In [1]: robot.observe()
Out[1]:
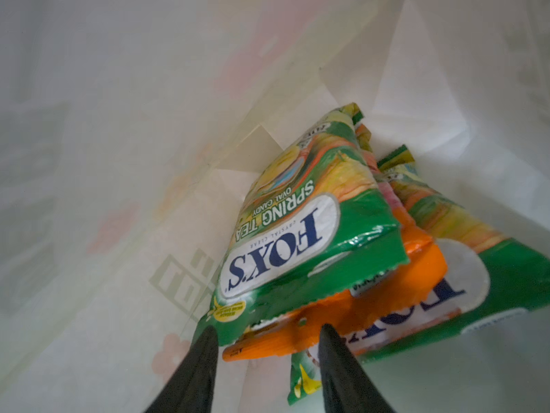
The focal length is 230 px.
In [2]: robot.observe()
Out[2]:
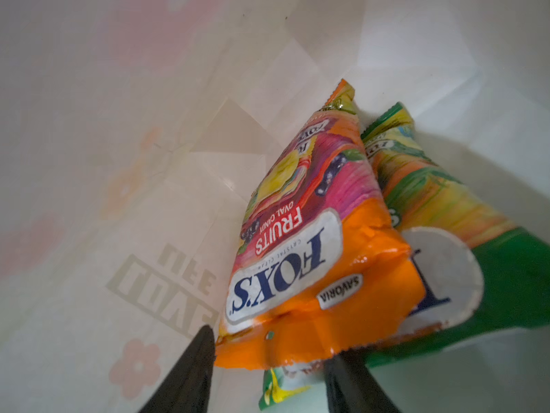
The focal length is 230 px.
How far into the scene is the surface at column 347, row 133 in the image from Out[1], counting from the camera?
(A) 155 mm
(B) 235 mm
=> A
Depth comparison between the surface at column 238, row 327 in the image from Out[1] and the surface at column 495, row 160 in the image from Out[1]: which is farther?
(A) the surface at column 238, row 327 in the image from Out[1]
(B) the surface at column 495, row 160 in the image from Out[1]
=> B
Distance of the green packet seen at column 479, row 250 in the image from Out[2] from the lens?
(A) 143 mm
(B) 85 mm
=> B
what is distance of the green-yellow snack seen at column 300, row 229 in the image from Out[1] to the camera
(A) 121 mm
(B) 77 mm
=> A
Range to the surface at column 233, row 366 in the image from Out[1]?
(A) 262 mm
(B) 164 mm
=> B
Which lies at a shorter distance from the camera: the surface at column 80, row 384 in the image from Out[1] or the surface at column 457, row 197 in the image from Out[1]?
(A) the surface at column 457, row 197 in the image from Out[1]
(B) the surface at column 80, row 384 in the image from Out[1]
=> B
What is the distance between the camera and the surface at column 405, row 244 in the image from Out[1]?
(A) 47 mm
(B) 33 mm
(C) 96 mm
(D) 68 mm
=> C
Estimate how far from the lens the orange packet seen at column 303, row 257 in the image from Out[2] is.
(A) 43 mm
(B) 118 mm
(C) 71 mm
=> B
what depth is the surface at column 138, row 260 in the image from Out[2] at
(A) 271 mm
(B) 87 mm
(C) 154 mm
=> C
